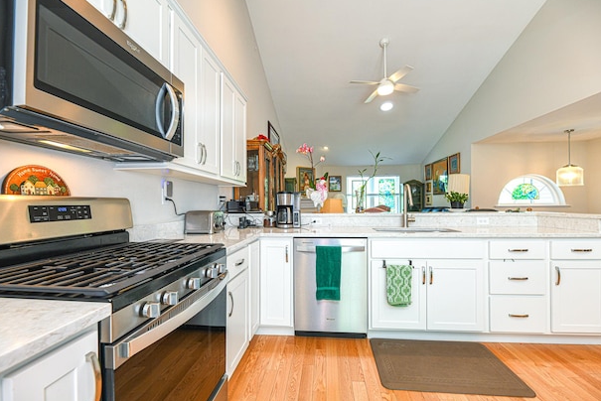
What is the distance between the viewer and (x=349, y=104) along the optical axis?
566cm

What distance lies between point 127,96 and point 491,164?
19.9 ft

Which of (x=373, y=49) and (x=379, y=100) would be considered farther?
(x=379, y=100)

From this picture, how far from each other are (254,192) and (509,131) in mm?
4160

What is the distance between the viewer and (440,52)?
4.54 meters

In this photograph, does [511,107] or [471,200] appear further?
[471,200]

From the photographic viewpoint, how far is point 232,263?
178 cm

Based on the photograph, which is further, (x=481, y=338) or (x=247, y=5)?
(x=247, y=5)

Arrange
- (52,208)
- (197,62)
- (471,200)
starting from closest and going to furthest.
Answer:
(52,208) → (197,62) → (471,200)

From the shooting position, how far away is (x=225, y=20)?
9.91 feet

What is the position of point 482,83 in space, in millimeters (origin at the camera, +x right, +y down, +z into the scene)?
(3154, -2022, 5194)

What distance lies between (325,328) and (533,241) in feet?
5.84

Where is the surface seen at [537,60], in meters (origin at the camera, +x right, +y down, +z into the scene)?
(3.15, -1.87, 3.97)

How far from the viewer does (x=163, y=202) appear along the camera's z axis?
1975mm

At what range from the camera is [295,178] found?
23.3 feet

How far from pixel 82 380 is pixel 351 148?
23.5 ft

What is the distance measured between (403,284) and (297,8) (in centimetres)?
356

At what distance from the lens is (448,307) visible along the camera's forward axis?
2345mm

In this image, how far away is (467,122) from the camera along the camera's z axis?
570 centimetres

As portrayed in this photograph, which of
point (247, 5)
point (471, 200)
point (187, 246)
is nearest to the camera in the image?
point (187, 246)

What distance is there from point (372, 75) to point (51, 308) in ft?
17.0

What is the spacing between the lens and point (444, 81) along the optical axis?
5.12m

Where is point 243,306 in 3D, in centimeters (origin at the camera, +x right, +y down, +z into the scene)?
(-38, 71, 199)
